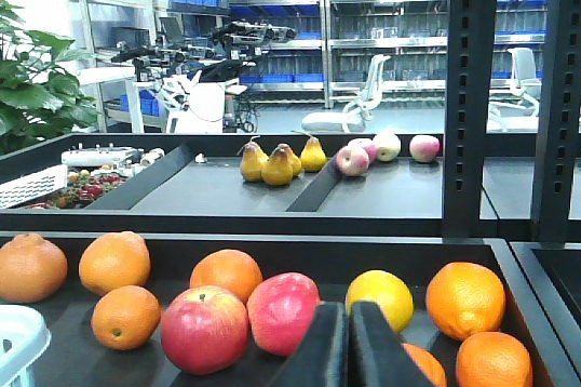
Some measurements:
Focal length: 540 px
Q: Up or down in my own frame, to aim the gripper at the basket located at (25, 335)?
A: down
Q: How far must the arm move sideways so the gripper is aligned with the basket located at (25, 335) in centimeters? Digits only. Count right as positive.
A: -23.6
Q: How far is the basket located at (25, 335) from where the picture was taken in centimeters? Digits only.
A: 39.8
